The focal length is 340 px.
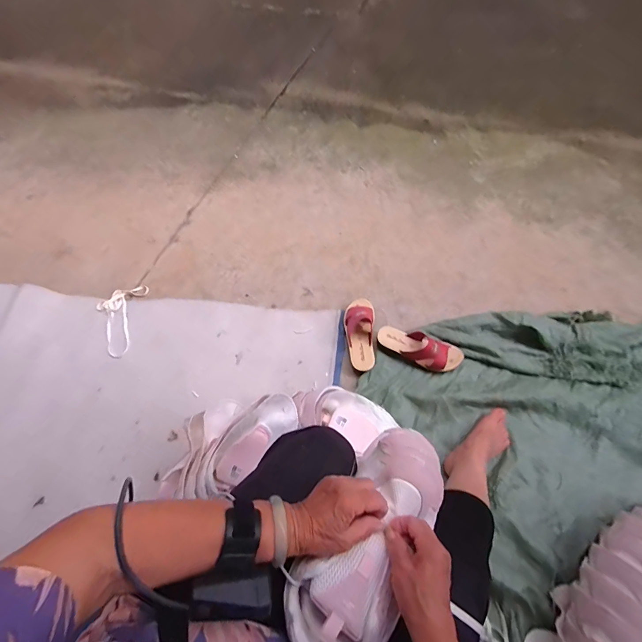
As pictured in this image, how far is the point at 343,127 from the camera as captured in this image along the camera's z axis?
4.928ft

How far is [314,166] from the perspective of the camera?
1382 mm

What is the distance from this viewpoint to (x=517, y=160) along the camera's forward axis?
1.364 metres

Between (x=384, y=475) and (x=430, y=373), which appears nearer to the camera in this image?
(x=384, y=475)

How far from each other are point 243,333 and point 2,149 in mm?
1476

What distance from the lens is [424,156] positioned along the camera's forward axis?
54.35 inches

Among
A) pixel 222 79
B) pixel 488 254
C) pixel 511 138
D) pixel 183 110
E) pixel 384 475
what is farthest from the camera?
pixel 222 79

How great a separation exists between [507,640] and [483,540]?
287mm

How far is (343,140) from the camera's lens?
57.53 inches

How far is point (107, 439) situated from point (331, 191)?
1075 mm

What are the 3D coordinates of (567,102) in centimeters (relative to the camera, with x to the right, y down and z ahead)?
(112.8, -100.1, 156.2)

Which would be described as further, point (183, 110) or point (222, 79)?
point (222, 79)

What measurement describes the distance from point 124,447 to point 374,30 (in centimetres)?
216.5

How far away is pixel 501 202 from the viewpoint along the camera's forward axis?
48.99 inches

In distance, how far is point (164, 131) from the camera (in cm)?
152.1

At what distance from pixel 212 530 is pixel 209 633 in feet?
0.321

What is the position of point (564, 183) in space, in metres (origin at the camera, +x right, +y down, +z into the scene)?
(0.918, -0.519, 1.288)

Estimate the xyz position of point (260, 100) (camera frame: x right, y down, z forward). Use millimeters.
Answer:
(-301, -1100, 1703)

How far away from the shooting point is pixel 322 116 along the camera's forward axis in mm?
1558

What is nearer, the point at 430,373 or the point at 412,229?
the point at 430,373

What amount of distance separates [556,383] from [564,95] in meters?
1.503

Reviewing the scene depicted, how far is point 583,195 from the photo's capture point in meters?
1.249

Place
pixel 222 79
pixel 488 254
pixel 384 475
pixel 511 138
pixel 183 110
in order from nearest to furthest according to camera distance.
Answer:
pixel 384 475 < pixel 488 254 < pixel 511 138 < pixel 183 110 < pixel 222 79
